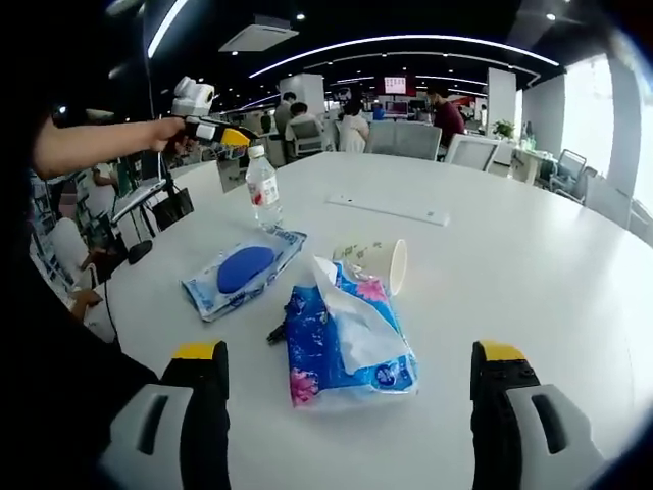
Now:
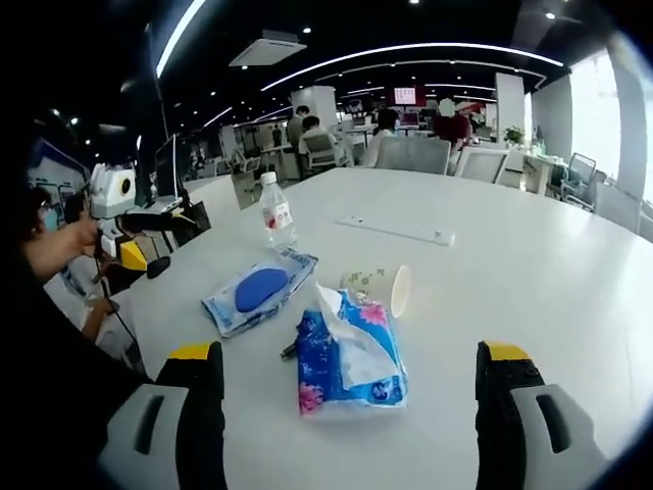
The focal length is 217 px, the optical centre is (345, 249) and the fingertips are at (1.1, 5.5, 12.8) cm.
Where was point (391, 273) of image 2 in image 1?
[388, 246]
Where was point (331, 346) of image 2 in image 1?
[326, 324]
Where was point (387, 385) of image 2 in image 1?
[393, 368]
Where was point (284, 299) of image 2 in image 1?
[270, 278]
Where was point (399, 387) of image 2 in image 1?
[406, 370]
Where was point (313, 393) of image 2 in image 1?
[307, 381]
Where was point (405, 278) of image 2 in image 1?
[403, 252]
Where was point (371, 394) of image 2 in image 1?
[376, 379]
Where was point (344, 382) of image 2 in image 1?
[346, 364]
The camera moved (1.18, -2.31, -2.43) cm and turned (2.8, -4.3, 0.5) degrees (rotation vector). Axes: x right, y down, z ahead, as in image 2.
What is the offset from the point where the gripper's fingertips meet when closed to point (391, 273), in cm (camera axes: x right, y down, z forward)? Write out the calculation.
Same point in image 1: (388, 246)
Lens distortion: small
Without the rotation = (388, 246) rotated by (-2.8, 4.3, -0.5) degrees = (405, 256)
Parallax in y = 256 − 273 = -17 px
Pixels from centre = 256 − 249 = 7 px
Depth = (focal length × move down − pixels from centre × move ahead) / parallax = (217 × (-2.31) − 7 × (-2.43)) / (-17) = (-501.27 − (-17.01)) / (-17) = -484.26 / (-17) = 28.5 cm
Right of the camera ≈ 6.2 cm
Down from the camera ≈ 3.2 cm
Offset = (right, down, depth) − fingertips = (6.2, 3.2, 28.5) − (1.1, 5.5, 12.8) = (5.1, -2.3, 15.7) cm
Is that point where the fingertips would close? no
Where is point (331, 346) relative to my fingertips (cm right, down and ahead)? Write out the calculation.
Same point in image 1: (326, 324)
Lens distortion: small
Without the rotation = (326, 324) rotated by (-2.8, 4.3, -0.5) degrees = (343, 336)
Parallax in x = 343 − 331 = 12 px
Pixels from centre = 343 − 345 = -2 px
Depth = (focal length × move right − pixels from centre × move ahead) / parallax = (217 × 1.18 − (-2) × (-2.43)) / 12 = (256.06 − 4.86) / 12 = 251.2 / 12 = 20.9 cm
Right of the camera ≈ -1.5 cm
Down from the camera ≈ 10.1 cm
Offset = (right, down, depth) − fingertips = (-1.5, 10.1, 20.9) − (1.1, 5.5, 12.8) = (-2.6, 4.6, 8.1) cm
Is that point where the fingertips would close? no
